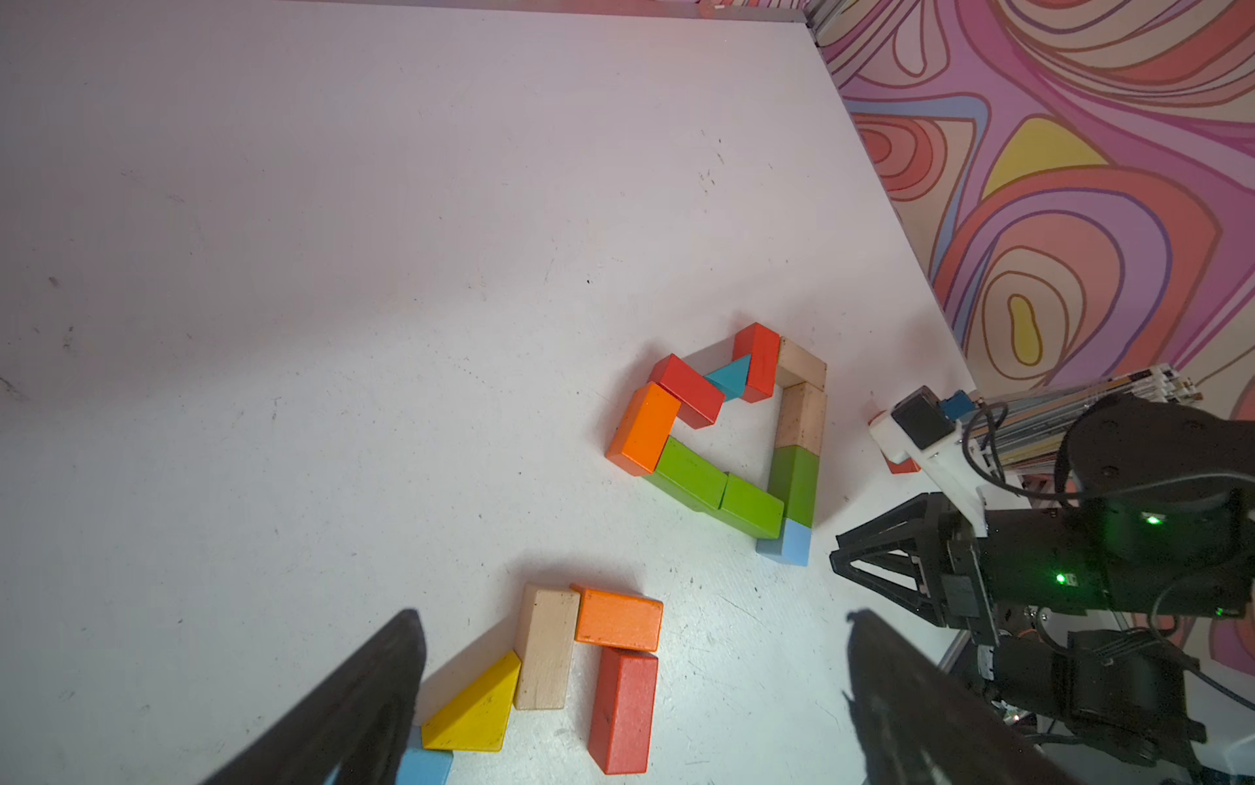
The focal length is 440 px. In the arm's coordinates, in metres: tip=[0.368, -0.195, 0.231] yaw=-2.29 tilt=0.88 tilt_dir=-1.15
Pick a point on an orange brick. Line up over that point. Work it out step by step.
Orange brick: pixel (651, 413)
Spot straight below the gripper: (476, 568)
Gap right in the image ≈ 0.110 m
Gap up in the image ≈ 0.102 m
Image right, in the arm's axes = (cos(yaw), sin(yaw)) = (cos(-2.29), sin(-2.29)) = (-0.659, -0.752)
Image up, in the arm's axes = (-sin(yaw), cos(yaw)) = (0.752, -0.659)
Move = gap right × image right + gap up × image up = 0.110 × (-0.659, -0.752) + 0.102 × (0.752, -0.659) = (0.004, -0.150) m
New position = tip + move = (0.368, -0.195) + (0.004, -0.150) = (0.372, -0.345) m
Distance to move = √(0.004² + (-0.150)²) = 0.150 m
Lined up already (within 0.02 m)? 0.150 ≥ 0.02, so no
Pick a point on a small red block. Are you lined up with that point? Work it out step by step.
Small red block: pixel (755, 341)
Spot straight below the gripper: (476, 568)
Gap right in the image ≈ 0.217 m
Gap up in the image ≈ 0.174 m
Image right, in the arm's axes = (cos(yaw), sin(yaw)) = (cos(-2.29), sin(-2.29)) = (-0.659, -0.752)
Image up, in the arm's axes = (-sin(yaw), cos(yaw)) = (0.752, -0.659)
Move = gap right × image right + gap up × image up = 0.217 × (-0.659, -0.752) + 0.174 × (0.752, -0.659) = (-0.012, -0.278) m
New position = tip + move = (0.368, -0.195) + (-0.012, -0.278) = (0.356, -0.473) m
Distance to move = √((-0.012)² + (-0.278)²) = 0.278 m
Lined up (within 0.02 m)? 0.278 ≥ 0.02, so no
